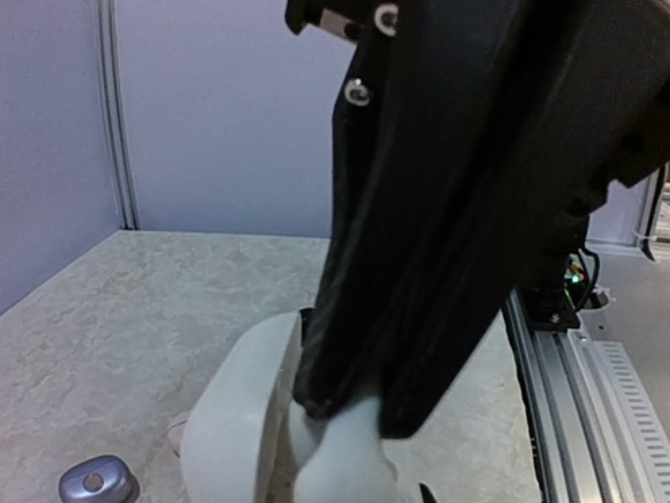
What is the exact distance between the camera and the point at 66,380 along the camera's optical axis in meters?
0.437

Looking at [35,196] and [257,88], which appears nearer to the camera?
[35,196]

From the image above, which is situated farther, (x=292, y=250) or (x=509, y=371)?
(x=292, y=250)

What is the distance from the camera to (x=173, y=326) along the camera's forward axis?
21.31 inches

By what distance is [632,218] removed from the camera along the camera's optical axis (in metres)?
0.715

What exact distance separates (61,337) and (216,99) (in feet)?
1.630

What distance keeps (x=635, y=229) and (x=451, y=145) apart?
861mm

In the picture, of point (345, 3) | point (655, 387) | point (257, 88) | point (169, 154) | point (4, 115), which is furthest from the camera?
point (169, 154)

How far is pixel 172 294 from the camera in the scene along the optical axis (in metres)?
0.620

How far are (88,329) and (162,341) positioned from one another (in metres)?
0.117

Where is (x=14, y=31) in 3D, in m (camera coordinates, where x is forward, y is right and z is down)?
(0.548, -0.506, -0.349)

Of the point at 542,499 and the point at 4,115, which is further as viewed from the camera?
the point at 4,115

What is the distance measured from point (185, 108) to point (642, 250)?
892mm

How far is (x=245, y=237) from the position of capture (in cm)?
80.6

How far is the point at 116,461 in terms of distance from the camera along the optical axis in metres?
0.312

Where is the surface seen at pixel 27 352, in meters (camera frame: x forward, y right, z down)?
(0.480, -0.387, 0.122)

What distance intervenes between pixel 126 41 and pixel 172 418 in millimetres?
734

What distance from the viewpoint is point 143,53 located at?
78.4 centimetres

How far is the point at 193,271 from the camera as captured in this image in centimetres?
68.4

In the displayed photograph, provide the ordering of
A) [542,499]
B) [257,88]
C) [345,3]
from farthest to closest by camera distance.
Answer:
[257,88] > [542,499] > [345,3]

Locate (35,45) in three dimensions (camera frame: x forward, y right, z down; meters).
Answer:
(0.602, -0.497, -0.345)

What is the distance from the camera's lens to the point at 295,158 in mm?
809

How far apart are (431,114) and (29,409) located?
20.03 inches
